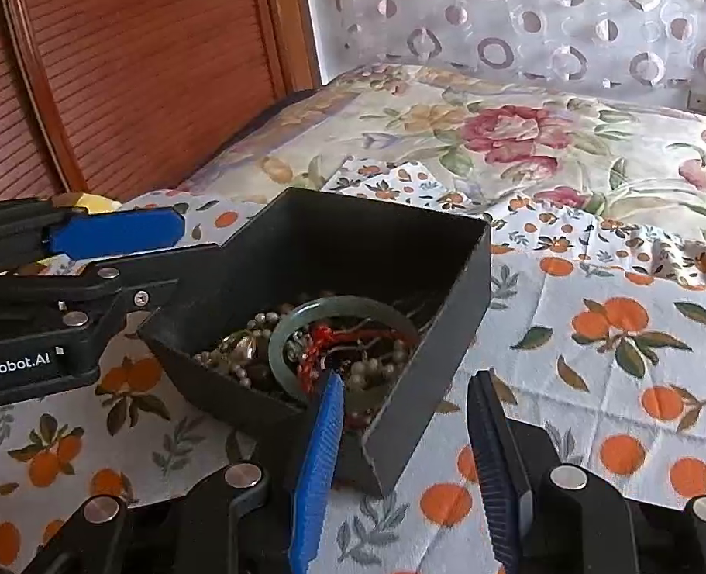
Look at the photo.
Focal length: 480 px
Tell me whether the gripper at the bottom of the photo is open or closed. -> The gripper is open.
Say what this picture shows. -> Robot grippers are positioned around an open black box of beads and a green bangle on a fruit-patterned cloth.
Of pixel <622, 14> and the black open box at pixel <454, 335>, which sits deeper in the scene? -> pixel <622, 14>
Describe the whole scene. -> An open black box holding beads, a pale green bangle and some red cord sits on a white cloth printed with orange fruit and leaves. One gripper reaches in from the left beside the box, and another with blue-lined fingers is in the foreground. Behind them are a floral bedspread, a reddish-brown slatted wooden panel and a pale wall covering with a circle pattern.
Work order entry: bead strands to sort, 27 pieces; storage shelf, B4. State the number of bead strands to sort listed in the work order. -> The work order lists 27 pieces.
